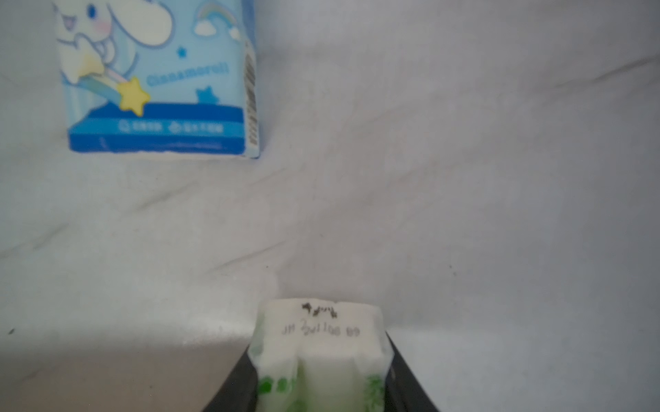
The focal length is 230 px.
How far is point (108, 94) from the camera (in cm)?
6.3
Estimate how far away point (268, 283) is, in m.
0.096
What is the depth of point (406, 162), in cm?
9.1
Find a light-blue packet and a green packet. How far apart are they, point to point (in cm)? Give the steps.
Light-blue packet: pixel (156, 62), depth ~ 6.2 cm
Green packet: pixel (319, 352), depth ~ 6.8 cm
Difference in the image plane ~ 8.8 cm
Depth difference = 6.8 - 6.2 = 0.6 cm
Distance = sqrt(difference in the image plane**2 + depth difference**2) = sqrt(8.8**2 + 0.6**2) = 8.8 cm
